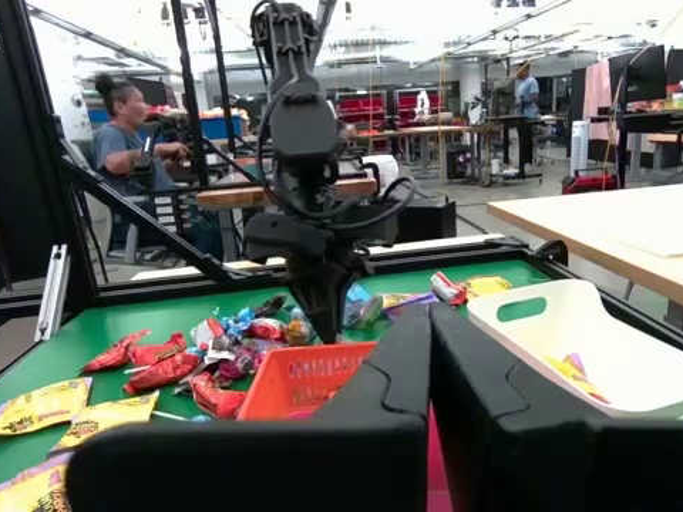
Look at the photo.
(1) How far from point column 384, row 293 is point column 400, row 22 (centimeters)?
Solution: 479.1 cm
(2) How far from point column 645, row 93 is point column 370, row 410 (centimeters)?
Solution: 418.5 cm
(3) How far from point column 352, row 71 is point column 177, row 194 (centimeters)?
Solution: 323.3 cm
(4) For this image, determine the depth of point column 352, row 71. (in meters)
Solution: 4.838 m
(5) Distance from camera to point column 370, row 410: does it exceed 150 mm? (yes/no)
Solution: No
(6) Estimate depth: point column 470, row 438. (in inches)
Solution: 2.7 in
